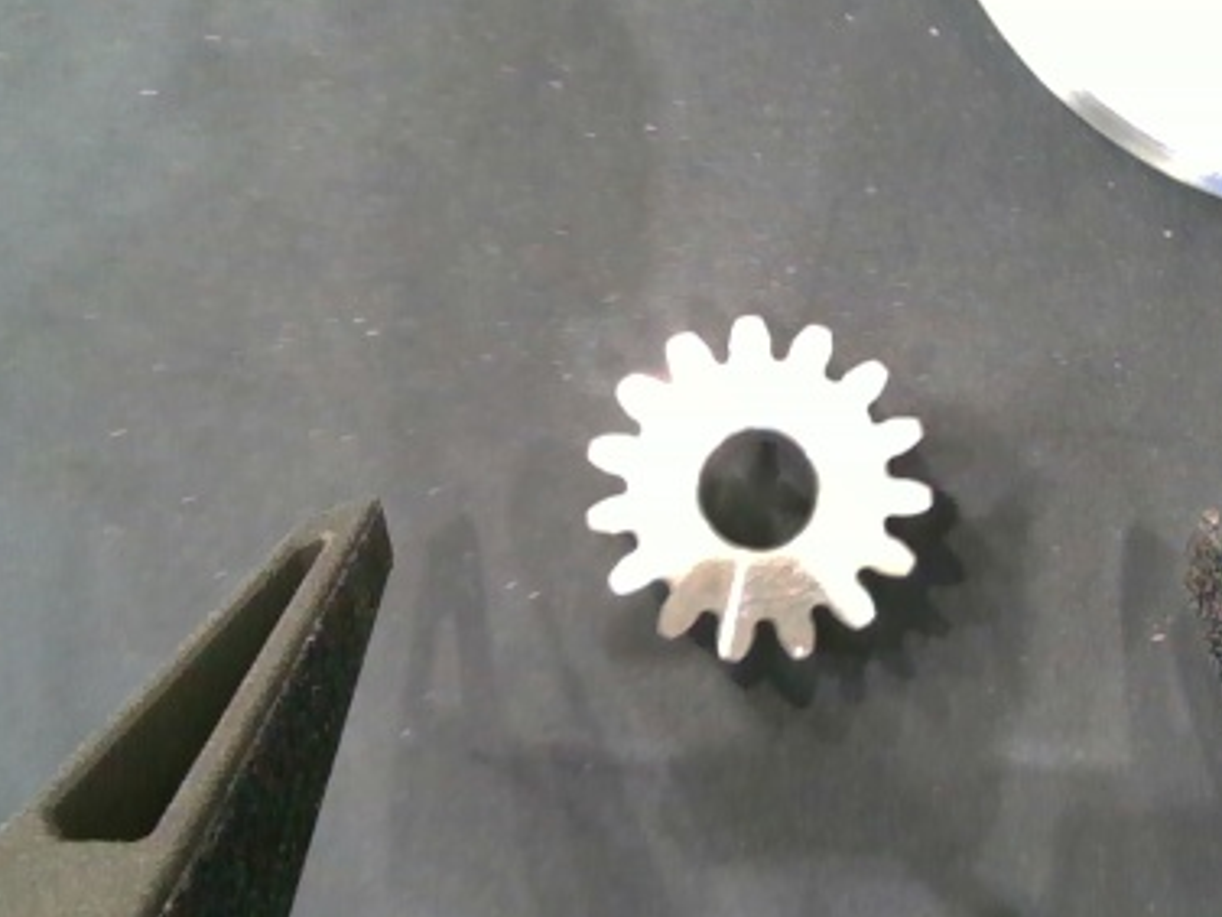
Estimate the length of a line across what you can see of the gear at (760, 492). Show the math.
Actual size: about 3.8 cm
Opposite edges: (760, 320), (760, 622)
Apparent size = 622 - 320 = 302 px
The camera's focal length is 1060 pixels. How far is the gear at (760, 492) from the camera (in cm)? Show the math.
Depth = focal length * actual size / apparent size = 1060 * 3.8 / 302 = 13.3 cm
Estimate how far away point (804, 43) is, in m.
0.150
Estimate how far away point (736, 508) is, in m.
0.154
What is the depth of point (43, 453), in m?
0.159
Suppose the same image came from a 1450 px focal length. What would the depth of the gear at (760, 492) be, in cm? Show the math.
Depth = focal length * actual size / apparent size = 1450 * 3.8 / 302 = 18.2 cm
